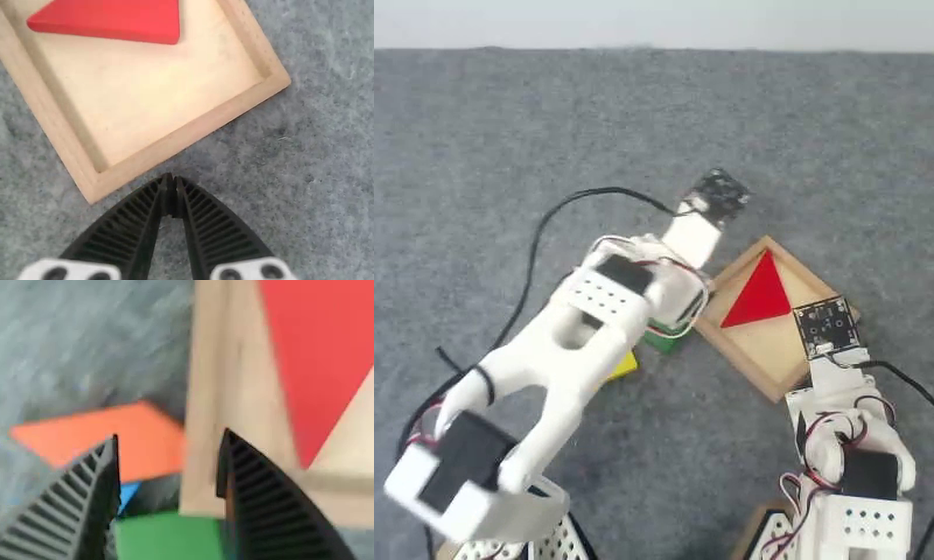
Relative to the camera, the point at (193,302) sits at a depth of 166 mm.
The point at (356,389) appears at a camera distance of 156 mm.
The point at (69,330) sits 168 mm from the camera.
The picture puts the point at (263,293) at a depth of 160 mm.
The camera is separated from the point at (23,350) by 169 mm.
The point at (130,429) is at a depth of 159 mm.
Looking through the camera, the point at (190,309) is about 166 mm away.
